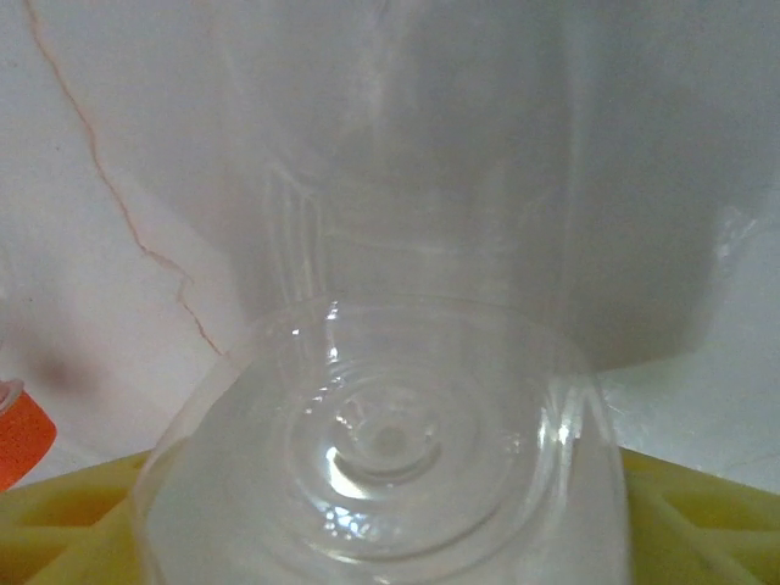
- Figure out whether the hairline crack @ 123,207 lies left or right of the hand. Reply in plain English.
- In this image, the hairline crack @ 123,207 sits on the gripper's left.
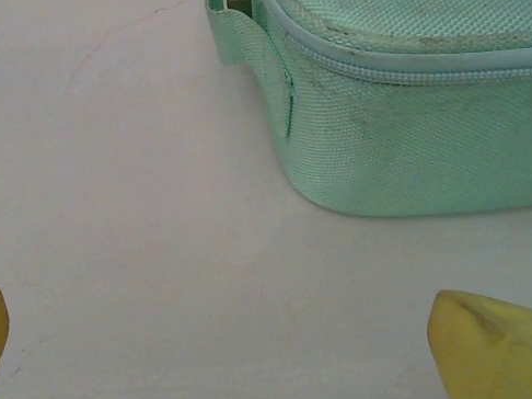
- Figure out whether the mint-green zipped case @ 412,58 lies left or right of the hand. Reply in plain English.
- In this image, the mint-green zipped case @ 412,58 sits on the gripper's right.
